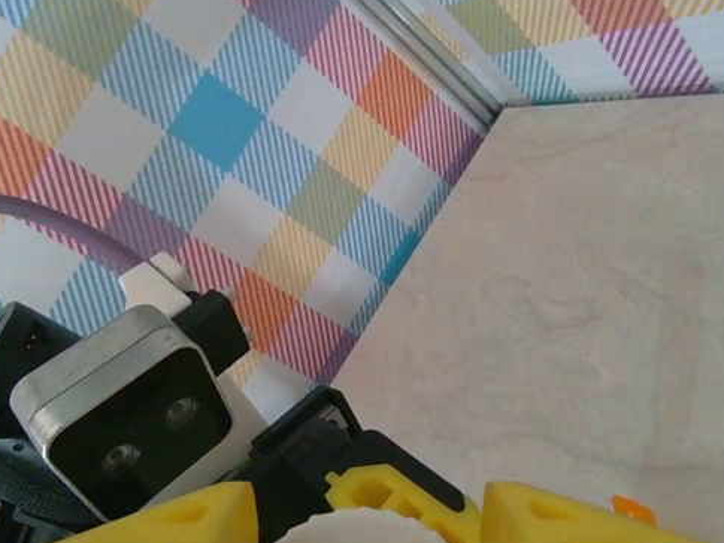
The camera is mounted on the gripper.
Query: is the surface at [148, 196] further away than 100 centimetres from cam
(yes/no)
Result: no
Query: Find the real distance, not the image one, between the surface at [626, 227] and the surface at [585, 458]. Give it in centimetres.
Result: 21.8 centimetres
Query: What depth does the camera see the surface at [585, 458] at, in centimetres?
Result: 44.9 centimetres
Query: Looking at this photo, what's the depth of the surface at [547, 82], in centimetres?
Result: 72.3 centimetres
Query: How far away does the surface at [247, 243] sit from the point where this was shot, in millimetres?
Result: 757 millimetres
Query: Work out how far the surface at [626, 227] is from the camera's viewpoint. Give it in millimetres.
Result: 541 millimetres
